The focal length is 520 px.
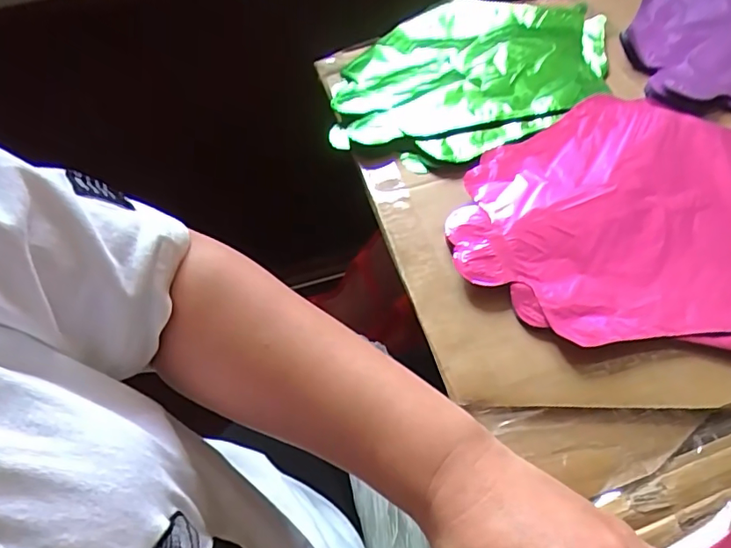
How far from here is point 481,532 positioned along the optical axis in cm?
20.2

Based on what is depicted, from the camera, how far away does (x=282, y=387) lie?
25.6cm

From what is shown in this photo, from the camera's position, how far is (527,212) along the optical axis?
35.6cm

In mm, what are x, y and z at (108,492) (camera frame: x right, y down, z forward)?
(-85, 73, 182)

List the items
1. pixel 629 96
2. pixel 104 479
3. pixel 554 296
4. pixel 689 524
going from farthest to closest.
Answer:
pixel 629 96
pixel 554 296
pixel 689 524
pixel 104 479

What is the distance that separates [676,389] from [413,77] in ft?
1.254

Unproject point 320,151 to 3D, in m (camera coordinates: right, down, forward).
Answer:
(-0.039, -0.109, 0.467)

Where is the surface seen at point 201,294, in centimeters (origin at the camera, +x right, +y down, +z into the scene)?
(-8.4, 1.1, 27.8)

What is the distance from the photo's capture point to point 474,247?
340mm

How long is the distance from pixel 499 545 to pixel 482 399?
0.099 meters

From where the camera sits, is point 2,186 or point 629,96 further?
point 629,96

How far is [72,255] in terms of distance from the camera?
235 mm

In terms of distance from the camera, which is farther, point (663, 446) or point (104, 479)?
point (663, 446)

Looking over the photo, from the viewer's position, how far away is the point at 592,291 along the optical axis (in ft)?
1.019

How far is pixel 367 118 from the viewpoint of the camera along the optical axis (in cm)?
47.4

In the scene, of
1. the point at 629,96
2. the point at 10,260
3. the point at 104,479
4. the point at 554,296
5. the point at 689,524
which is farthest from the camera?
the point at 629,96

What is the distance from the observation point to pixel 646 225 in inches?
13.45

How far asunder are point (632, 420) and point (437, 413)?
0.113 meters

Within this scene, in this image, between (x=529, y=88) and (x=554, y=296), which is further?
(x=529, y=88)

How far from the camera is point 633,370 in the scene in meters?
0.282

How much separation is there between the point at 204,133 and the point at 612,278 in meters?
0.370

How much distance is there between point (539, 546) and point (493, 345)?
0.435 feet

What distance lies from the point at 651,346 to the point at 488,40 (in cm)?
39.9
